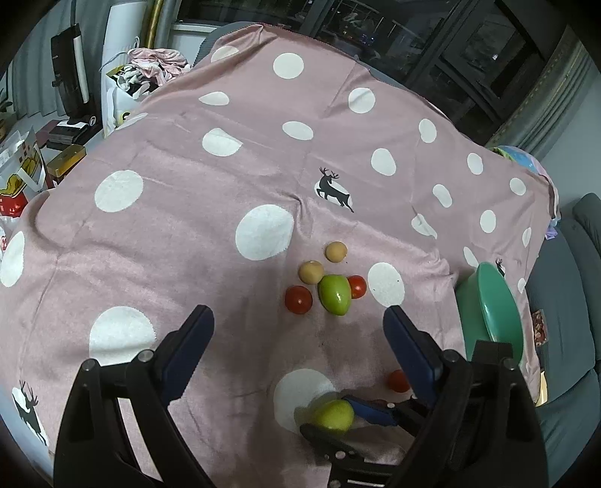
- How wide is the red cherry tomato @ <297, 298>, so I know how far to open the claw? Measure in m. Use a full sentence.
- The physical width of the red cherry tomato @ <297, 298> comes out to 0.027 m.
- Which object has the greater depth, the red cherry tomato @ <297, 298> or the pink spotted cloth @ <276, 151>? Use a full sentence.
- Checking the red cherry tomato @ <297, 298> against the pink spotted cloth @ <276, 151>, the farther from the camera turns out to be the pink spotted cloth.
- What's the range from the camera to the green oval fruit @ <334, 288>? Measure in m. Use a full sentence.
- The distance between the lens and the green oval fruit @ <334, 288> is 0.230 m.
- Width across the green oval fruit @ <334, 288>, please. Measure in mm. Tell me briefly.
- For the green oval fruit @ <334, 288>, the width is 34 mm.
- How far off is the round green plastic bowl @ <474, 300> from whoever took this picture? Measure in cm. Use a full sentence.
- The range from the camera to the round green plastic bowl @ <474, 300> is 26.0 cm.
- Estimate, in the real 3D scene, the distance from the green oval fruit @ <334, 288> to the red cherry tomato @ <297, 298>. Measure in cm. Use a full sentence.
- The estimated distance from the red cherry tomato @ <297, 298> to the green oval fruit @ <334, 288> is 4.1 cm.
